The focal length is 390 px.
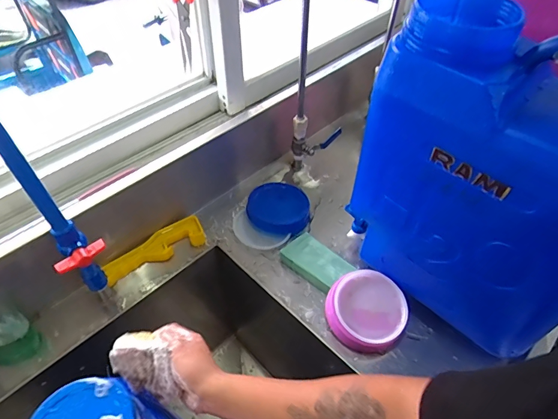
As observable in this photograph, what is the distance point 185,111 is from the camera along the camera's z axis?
0.764 m

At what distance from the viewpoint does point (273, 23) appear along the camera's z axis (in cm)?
118.1

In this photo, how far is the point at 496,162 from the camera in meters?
0.398

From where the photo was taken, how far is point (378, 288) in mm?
607

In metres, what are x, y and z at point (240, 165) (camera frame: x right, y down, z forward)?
(-0.081, -0.091, 0.816)

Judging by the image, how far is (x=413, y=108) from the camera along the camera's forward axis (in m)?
0.430

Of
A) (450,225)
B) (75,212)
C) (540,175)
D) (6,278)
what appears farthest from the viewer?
(75,212)

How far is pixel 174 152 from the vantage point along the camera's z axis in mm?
715

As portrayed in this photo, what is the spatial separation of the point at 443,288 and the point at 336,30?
912 mm

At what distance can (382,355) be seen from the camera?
588 millimetres

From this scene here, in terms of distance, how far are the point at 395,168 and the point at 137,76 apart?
1.283m

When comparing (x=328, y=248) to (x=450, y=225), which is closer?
(x=450, y=225)

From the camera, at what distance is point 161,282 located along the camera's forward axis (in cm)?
66.7

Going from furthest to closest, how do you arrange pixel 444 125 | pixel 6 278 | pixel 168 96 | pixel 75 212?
pixel 168 96
pixel 75 212
pixel 6 278
pixel 444 125

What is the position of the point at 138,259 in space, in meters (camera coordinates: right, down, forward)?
(-0.242, 0.086, 0.674)

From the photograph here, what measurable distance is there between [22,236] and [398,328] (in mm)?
546

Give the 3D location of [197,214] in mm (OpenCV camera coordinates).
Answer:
(-160, 9, 762)

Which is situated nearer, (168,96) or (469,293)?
(469,293)

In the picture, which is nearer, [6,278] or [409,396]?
[409,396]

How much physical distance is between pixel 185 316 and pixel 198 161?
1.674ft

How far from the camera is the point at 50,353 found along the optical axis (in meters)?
0.596

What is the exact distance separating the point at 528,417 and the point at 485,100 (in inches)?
11.13

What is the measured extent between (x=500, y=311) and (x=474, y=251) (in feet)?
0.326
